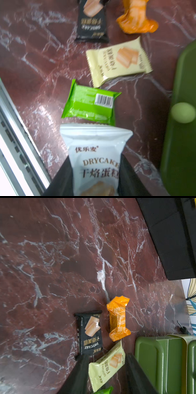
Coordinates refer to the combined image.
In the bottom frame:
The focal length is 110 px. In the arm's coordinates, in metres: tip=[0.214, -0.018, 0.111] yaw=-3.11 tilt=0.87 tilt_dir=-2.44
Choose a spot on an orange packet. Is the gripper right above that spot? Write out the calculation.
Orange packet: at (118, 318)
Going straight down, the gripper lands at: (60, 331)
Gap right in the picture ≈ 0.103 m
Gap up in the picture ≈ 0.010 m
Picture right, in the arm's axes = (cos(yaw), sin(yaw)) = (cos(-3.11), sin(-3.11)) = (-1.000, -0.032)
Picture up, in the arm's axes = (-sin(yaw), cos(yaw)) = (0.032, -1.000)
Move = gap right * picture right + gap up * picture up = 0.103 * (-1.000, -0.032) + 0.010 * (0.032, -1.000) = (-0.103, -0.013) m
Goal = tip + move = (0.214, -0.018) + (-0.103, -0.013) = (0.111, -0.031) m
Distance to move = sqrt((-0.103)^2 + (-0.013)^2) = 0.104 m
Lined up (within 0.02 m)? 0.104 >= 0.02, so no
